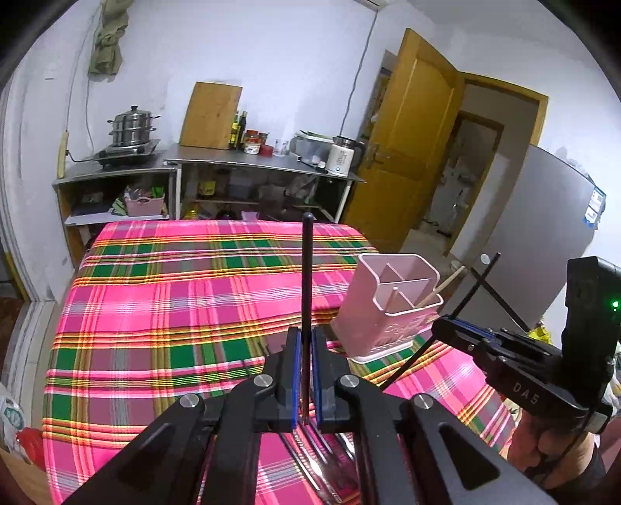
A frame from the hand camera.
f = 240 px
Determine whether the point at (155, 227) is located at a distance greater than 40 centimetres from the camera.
yes
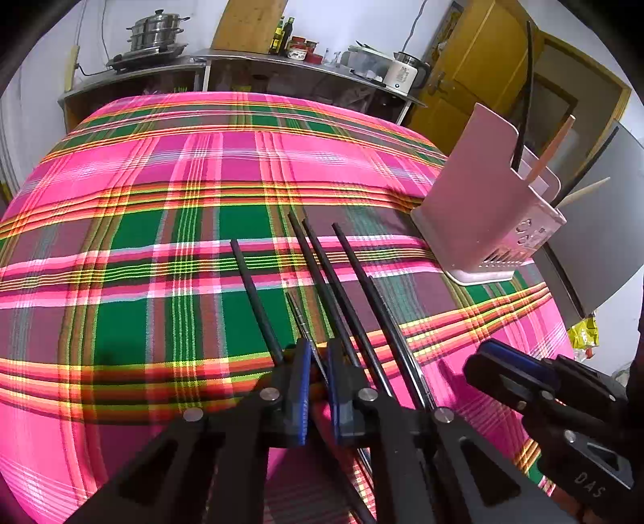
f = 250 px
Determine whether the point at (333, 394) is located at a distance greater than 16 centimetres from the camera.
no
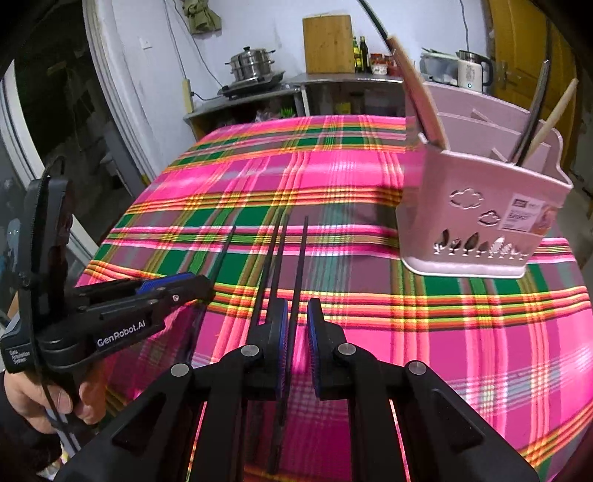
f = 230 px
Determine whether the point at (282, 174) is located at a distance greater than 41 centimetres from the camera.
no
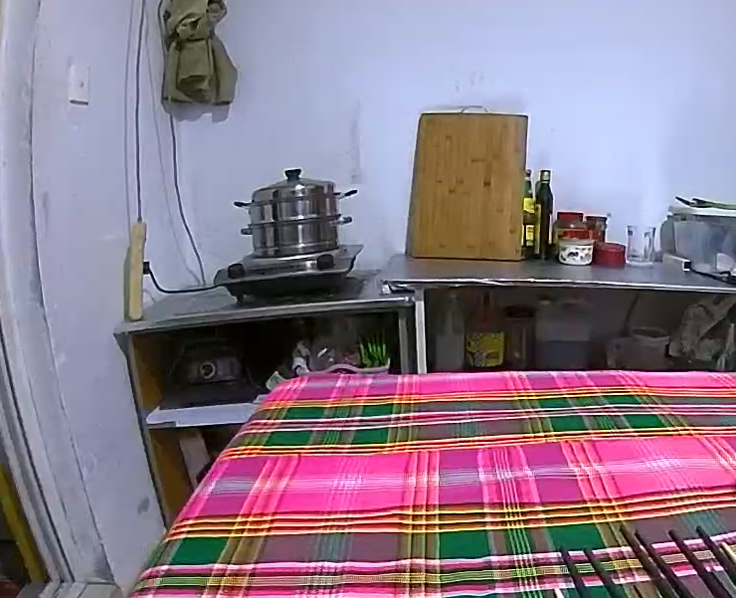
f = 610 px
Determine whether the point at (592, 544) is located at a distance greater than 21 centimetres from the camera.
yes
